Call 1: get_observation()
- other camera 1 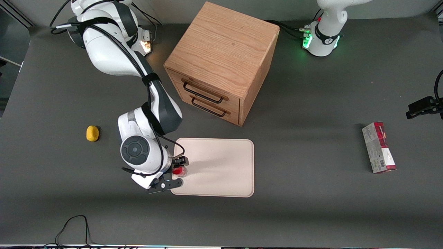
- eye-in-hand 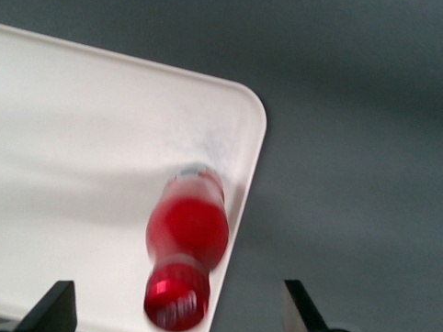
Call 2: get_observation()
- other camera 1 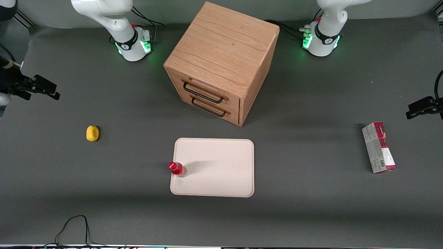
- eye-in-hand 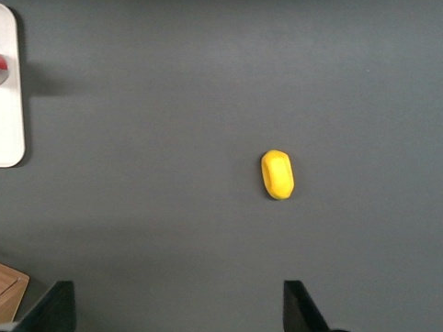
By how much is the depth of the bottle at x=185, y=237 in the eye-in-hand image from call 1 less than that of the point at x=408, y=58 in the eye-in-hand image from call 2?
41.0 centimetres
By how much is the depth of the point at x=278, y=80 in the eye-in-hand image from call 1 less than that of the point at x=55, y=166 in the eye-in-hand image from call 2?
27.7 centimetres
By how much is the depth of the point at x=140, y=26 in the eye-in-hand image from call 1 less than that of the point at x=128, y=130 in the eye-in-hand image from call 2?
29.3 centimetres
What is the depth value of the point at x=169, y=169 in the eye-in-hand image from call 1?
31.8 centimetres
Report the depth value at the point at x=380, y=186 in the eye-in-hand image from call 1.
33.6 centimetres
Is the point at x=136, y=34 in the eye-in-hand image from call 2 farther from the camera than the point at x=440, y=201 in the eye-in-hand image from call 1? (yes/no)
Yes
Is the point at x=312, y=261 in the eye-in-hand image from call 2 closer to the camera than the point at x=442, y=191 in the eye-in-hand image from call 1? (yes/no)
No
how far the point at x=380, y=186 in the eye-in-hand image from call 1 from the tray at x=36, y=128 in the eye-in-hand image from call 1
31.6 centimetres
